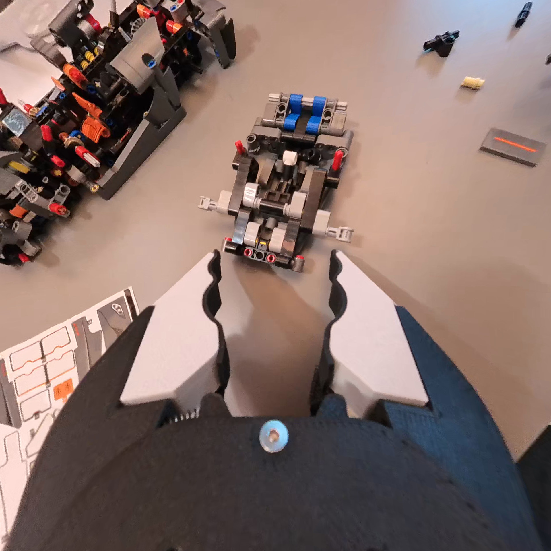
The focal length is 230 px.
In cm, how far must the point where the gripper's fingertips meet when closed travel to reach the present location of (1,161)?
18.9

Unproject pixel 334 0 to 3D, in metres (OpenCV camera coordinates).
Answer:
(0.051, -0.241, 0.202)

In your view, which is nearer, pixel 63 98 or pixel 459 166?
pixel 459 166

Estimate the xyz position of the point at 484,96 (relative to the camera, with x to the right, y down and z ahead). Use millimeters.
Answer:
(146, -125, 161)

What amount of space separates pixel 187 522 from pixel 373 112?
0.23 m

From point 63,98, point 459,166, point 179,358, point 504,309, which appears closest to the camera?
point 179,358

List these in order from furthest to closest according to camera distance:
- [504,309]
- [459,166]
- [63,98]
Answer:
[63,98]
[459,166]
[504,309]

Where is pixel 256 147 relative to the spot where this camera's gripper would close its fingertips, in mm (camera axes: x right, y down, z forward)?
(-13, -75, 12)

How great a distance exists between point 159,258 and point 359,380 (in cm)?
16.4

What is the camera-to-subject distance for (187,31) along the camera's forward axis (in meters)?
0.19

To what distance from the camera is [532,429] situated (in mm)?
119

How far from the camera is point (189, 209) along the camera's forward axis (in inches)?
7.14

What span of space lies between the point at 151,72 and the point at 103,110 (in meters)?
0.07

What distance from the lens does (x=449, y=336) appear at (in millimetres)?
134

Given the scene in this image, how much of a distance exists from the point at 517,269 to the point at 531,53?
15.9 centimetres

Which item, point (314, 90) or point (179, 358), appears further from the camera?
point (314, 90)

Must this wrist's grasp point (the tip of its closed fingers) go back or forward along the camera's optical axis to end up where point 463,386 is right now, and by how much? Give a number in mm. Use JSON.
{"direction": "back", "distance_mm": 89}

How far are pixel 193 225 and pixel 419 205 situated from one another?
160mm

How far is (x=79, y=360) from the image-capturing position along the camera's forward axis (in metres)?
0.17

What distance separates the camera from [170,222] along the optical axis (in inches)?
7.15

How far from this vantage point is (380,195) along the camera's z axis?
0.16 metres

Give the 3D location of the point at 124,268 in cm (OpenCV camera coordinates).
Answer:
(-11.6, -0.5, 17.9)

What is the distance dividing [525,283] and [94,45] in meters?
0.35

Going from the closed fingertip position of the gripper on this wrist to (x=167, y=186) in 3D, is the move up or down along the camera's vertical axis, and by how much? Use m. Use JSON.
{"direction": "up", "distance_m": 0.058}

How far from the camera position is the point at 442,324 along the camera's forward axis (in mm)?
136

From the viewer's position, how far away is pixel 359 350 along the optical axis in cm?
7.2

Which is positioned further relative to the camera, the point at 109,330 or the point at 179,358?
the point at 109,330
